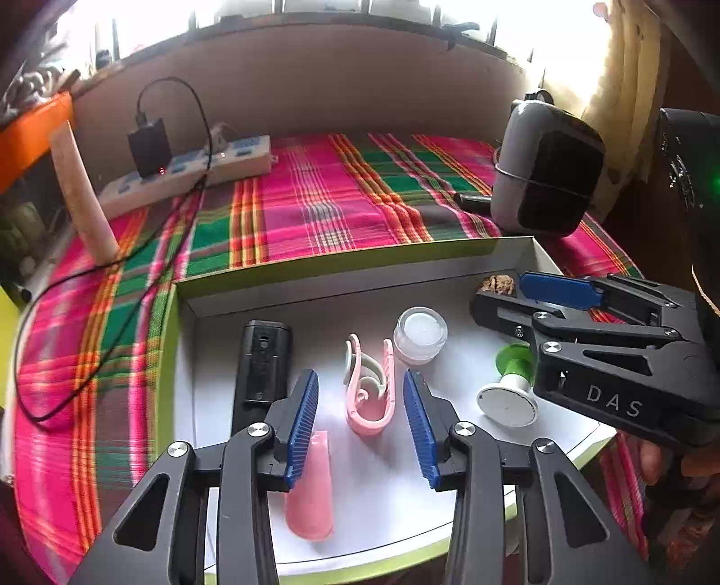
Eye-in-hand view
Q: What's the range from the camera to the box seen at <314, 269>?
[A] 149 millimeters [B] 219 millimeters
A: A
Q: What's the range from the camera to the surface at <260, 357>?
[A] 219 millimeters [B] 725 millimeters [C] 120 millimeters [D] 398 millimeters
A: C
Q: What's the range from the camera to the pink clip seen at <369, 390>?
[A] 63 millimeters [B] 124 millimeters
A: B
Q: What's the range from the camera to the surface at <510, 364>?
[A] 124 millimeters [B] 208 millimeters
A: A
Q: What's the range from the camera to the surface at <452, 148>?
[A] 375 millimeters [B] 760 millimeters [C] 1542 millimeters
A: A
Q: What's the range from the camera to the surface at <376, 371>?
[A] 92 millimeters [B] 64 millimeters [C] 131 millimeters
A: C
